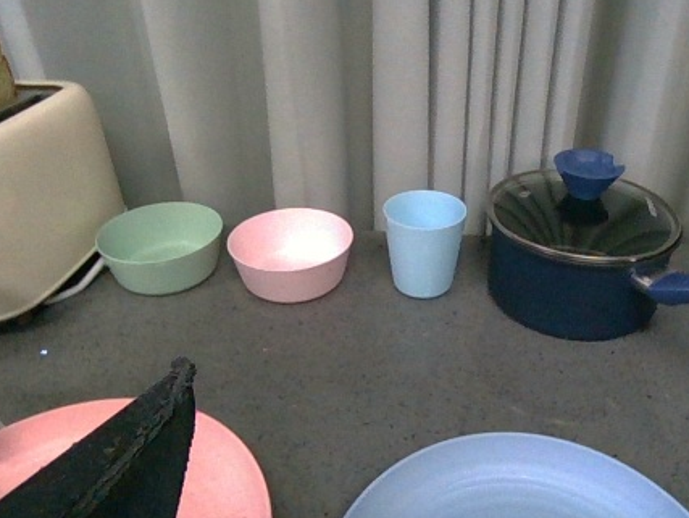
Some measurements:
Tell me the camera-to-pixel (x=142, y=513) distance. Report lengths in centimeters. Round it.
9 centimetres
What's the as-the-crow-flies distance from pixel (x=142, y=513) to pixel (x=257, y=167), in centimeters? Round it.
65 centimetres
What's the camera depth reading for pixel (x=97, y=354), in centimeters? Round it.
55 centimetres
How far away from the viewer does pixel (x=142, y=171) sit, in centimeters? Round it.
75 centimetres
